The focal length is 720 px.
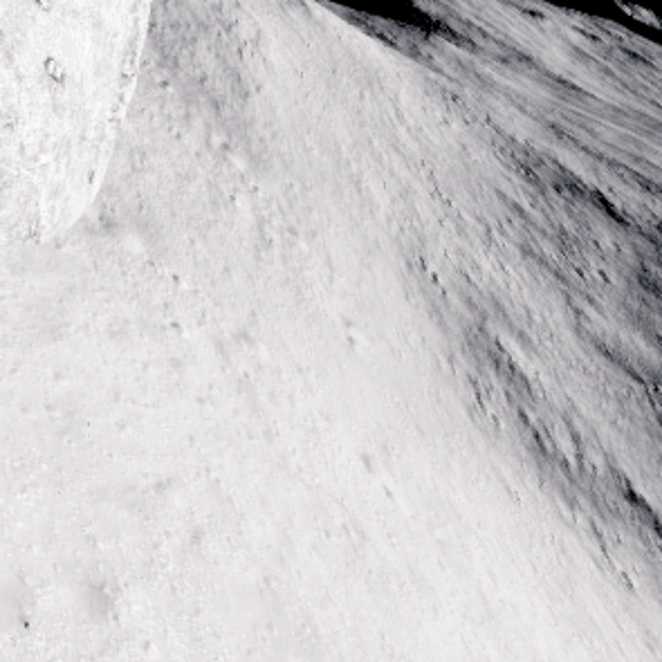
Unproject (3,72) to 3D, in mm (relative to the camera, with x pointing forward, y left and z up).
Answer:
(12808, 6123, 4839)

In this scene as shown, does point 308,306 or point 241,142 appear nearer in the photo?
point 308,306

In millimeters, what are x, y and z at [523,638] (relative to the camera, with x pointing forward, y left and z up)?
(19997, -4915, -7529)

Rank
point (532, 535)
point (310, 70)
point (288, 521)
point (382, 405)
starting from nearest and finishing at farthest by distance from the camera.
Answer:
point (288, 521) < point (382, 405) < point (532, 535) < point (310, 70)

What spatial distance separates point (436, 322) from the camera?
119 ft

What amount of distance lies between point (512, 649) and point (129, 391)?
11.3 meters

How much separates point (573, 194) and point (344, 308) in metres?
45.6

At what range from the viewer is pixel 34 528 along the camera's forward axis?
9152 mm

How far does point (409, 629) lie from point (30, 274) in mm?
9972

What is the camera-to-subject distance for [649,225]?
230ft

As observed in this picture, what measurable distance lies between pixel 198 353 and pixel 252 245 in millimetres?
10237

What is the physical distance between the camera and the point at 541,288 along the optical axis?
1877 inches

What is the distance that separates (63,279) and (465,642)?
11.4 meters

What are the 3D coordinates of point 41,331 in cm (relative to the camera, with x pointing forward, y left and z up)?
(1292, 509, 10)

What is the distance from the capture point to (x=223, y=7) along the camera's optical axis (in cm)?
4146

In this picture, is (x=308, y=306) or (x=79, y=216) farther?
(x=308, y=306)

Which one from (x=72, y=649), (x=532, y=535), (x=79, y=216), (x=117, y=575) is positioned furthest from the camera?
(x=532, y=535)

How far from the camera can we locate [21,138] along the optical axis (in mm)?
13608

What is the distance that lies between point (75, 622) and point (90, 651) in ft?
1.17

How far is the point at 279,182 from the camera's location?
33.2m

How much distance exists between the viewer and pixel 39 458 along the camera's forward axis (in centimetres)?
1022

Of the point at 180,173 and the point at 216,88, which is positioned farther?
the point at 216,88

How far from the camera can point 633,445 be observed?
4008 cm
